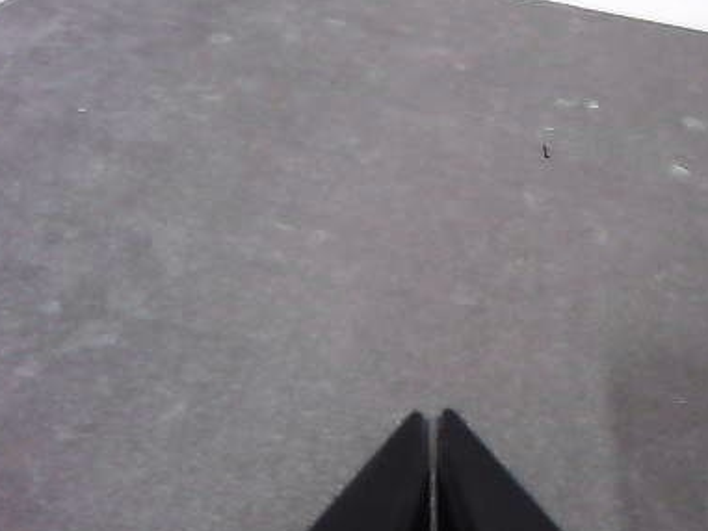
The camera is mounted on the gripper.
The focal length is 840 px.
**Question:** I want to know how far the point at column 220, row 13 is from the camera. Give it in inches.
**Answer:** 23 inches

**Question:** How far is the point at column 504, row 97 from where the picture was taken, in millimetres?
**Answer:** 533 millimetres

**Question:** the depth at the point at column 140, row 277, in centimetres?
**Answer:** 34 centimetres

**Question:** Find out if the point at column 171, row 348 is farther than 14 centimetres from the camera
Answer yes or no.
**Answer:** Yes

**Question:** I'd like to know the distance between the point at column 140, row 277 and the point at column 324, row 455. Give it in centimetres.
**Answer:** 11 centimetres

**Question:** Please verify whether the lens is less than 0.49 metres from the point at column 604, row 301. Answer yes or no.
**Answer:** Yes

